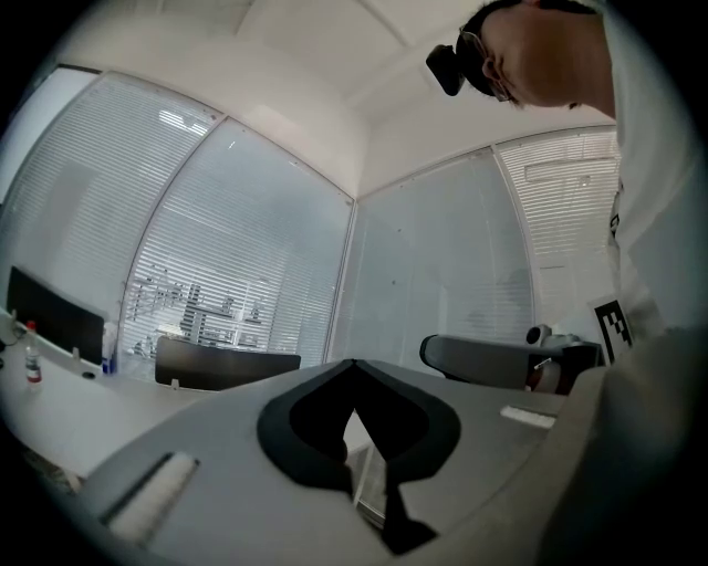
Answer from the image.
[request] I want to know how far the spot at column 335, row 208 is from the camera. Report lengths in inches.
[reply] 48 in
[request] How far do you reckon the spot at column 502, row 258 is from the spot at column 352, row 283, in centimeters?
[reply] 87 cm
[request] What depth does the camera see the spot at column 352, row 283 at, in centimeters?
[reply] 115 cm
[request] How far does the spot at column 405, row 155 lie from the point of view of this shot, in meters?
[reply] 1.09 m
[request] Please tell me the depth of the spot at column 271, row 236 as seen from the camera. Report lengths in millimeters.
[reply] 891 mm
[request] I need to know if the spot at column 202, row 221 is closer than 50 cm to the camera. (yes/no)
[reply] No
